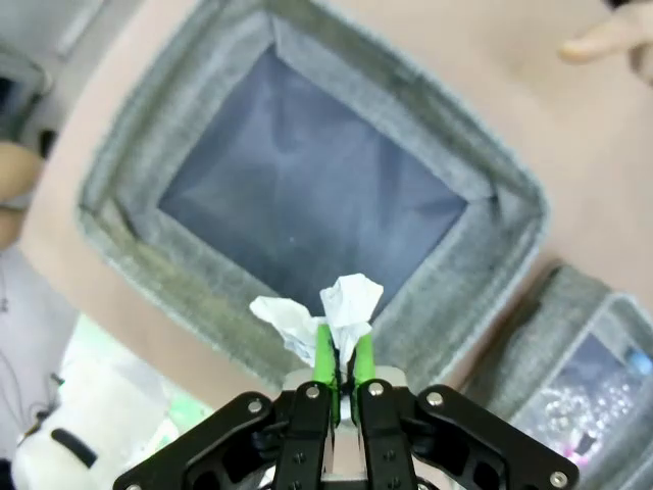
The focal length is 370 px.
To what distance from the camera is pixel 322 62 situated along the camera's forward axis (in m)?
0.27

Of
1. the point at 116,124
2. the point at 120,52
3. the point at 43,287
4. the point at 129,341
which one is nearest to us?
the point at 116,124

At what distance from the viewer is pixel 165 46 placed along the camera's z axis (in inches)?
8.04

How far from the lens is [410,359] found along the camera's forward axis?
294 millimetres

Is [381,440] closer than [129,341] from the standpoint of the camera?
Yes

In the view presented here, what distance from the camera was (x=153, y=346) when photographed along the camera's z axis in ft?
1.06

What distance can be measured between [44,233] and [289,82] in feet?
0.93

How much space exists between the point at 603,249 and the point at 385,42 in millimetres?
296

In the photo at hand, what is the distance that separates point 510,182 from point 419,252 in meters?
0.10

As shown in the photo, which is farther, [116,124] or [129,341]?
[129,341]

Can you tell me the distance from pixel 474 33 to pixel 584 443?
418 mm

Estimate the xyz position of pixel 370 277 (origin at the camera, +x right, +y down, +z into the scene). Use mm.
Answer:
(38, 18, 305)

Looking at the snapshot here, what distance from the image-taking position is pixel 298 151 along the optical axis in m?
0.29

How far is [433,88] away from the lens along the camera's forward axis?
20.8 cm

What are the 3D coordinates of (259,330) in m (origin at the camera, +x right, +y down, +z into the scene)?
(-0.053, 0.062, 0.300)

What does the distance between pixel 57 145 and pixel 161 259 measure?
0.17 meters

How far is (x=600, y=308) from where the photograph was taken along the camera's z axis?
0.22 m

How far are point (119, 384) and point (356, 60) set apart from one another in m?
0.47

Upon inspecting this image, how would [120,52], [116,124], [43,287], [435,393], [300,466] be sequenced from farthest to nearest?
1. [43,287]
2. [120,52]
3. [116,124]
4. [435,393]
5. [300,466]

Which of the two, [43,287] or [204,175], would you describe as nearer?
[204,175]

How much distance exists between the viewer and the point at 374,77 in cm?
25.3

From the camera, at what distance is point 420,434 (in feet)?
0.31

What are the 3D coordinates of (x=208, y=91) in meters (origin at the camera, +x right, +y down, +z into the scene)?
(-0.093, -0.132, 0.273)
